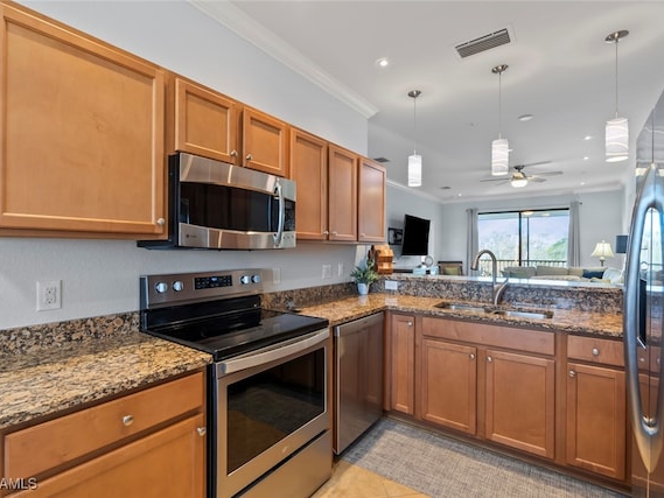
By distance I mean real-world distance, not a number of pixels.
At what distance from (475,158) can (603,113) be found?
6.18ft

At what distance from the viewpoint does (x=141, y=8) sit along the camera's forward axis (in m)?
1.70

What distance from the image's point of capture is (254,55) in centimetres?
231

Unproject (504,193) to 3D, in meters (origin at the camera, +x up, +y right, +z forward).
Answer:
(1.44, 4.44, 8.82)

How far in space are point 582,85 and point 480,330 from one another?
94.1 inches

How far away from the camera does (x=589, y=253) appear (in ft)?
26.9

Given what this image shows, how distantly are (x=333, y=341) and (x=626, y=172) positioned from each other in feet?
23.4

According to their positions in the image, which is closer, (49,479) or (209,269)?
(49,479)

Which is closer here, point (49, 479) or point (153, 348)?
point (49, 479)

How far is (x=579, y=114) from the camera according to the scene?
3.60m

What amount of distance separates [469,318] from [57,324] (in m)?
2.20

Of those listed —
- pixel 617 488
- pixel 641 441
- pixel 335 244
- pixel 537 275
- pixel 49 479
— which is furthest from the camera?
pixel 537 275

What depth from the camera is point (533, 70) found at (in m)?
2.70

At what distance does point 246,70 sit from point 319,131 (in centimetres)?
78

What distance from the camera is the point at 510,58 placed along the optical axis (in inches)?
99.9

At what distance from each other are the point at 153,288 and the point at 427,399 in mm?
1939

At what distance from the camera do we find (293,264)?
103 inches

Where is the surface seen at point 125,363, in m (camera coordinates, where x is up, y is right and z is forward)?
(-0.41, -0.74, 1.22)

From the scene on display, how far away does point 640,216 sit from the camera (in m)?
1.10

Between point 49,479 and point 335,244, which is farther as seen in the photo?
point 335,244

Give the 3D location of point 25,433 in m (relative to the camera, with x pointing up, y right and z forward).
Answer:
(-0.48, -0.80, 0.88)

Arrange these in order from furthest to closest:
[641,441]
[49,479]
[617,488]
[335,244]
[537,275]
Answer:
1. [537,275]
2. [335,244]
3. [617,488]
4. [641,441]
5. [49,479]

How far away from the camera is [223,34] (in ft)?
6.92
